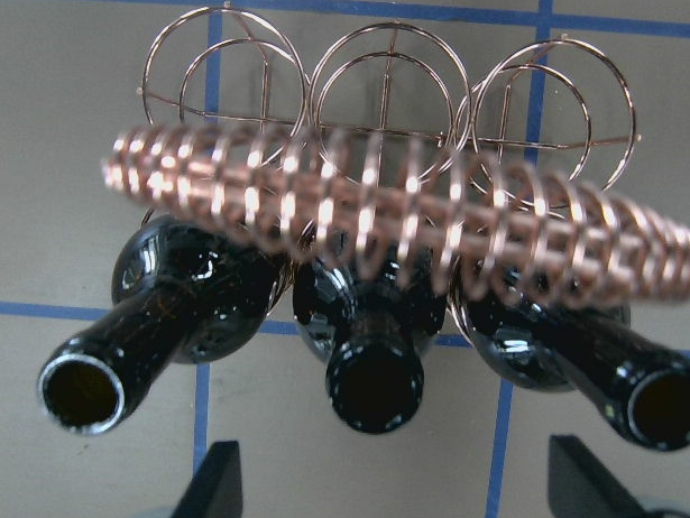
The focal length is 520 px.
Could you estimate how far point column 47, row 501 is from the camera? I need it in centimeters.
43.2
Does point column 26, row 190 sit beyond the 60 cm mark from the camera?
No
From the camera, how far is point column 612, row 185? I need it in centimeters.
37.1
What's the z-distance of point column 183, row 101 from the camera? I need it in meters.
0.384
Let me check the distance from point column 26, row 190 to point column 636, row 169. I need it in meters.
0.457
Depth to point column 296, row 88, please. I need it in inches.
14.9
